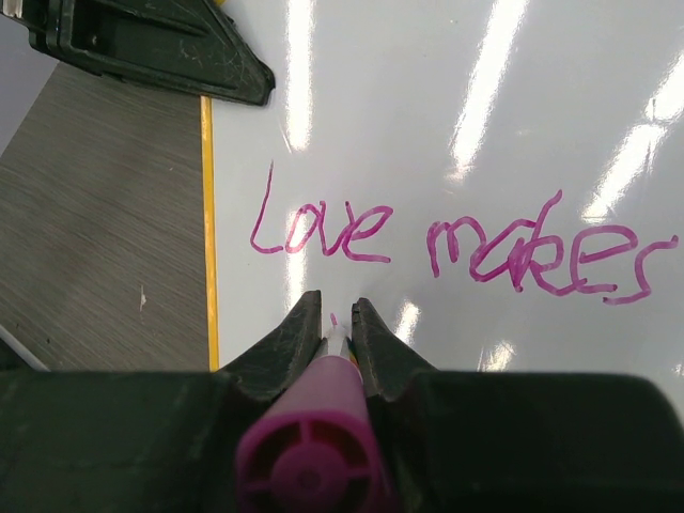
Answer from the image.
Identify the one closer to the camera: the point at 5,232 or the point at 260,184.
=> the point at 260,184
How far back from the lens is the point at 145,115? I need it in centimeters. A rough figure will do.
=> 43 centimeters
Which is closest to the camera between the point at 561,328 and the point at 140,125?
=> the point at 561,328
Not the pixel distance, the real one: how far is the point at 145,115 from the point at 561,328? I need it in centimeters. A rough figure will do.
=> 43 centimeters
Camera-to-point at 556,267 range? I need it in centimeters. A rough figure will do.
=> 15 centimeters
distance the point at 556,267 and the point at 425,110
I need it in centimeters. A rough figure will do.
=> 7 centimeters
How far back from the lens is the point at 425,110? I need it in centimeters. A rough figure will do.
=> 15 centimeters
